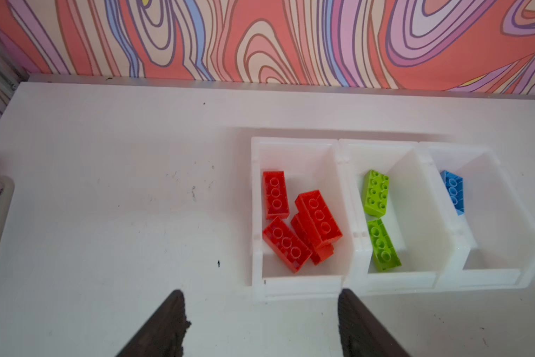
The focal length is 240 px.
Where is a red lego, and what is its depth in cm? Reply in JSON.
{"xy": [293, 252], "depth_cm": 31.1}
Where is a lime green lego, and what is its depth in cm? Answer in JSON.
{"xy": [375, 183], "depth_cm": 36.5}
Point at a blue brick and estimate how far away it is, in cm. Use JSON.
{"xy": [453, 182], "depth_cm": 38.6}
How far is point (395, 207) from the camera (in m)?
0.366
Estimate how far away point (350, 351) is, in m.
0.082
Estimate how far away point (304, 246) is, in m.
0.306
